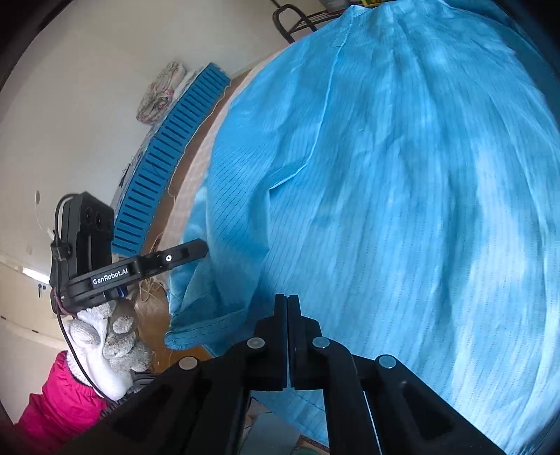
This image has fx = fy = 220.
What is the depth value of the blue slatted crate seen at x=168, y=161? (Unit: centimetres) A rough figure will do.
Looks like 145 cm.
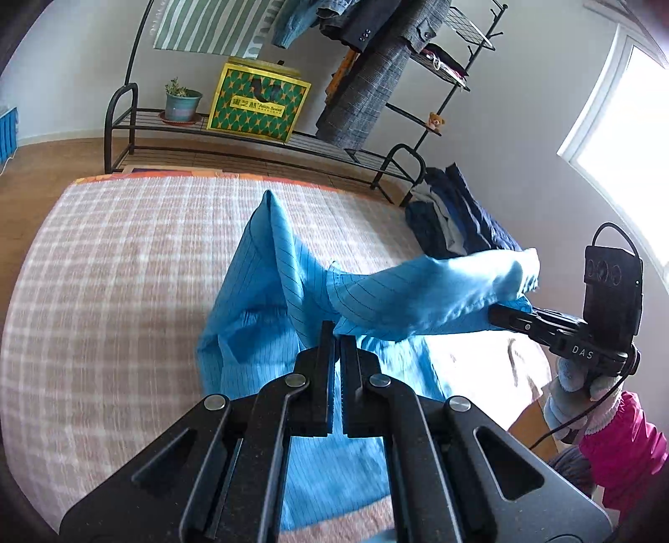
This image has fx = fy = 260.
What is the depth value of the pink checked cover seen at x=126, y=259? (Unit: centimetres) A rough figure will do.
Looks like 28 cm.
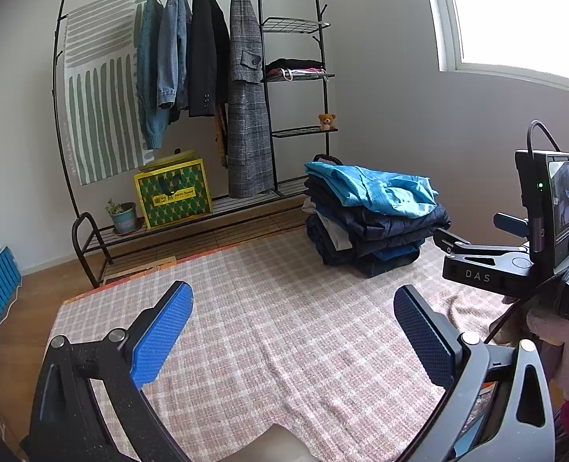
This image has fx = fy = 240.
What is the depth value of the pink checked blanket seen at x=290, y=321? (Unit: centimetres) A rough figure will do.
Looks like 45 cm.
